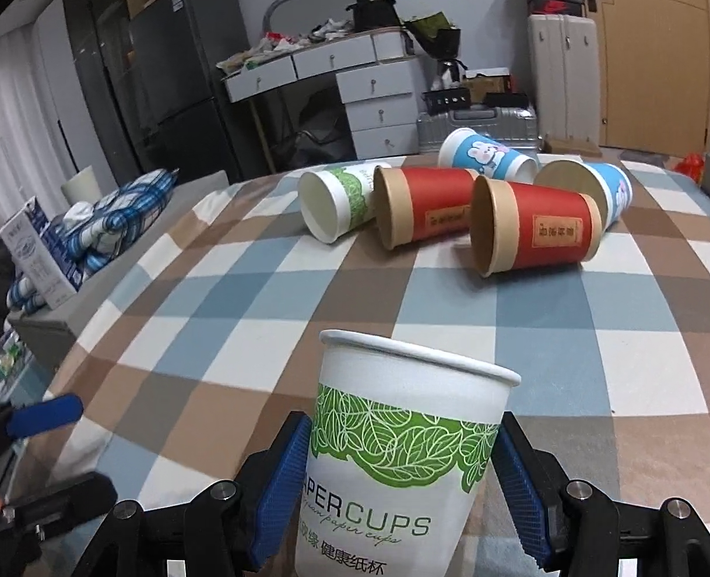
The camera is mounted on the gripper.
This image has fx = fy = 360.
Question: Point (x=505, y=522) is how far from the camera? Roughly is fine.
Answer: 11 cm

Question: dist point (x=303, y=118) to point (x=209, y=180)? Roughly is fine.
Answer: 163 cm

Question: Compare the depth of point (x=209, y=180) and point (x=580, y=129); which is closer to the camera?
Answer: Point (x=209, y=180)

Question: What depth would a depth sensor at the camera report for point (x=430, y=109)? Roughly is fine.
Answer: 120 cm

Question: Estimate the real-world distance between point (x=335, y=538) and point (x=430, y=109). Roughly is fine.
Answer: 137 cm

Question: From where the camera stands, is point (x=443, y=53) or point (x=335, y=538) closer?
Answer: Point (x=335, y=538)

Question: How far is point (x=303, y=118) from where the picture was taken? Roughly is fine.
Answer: 193 cm

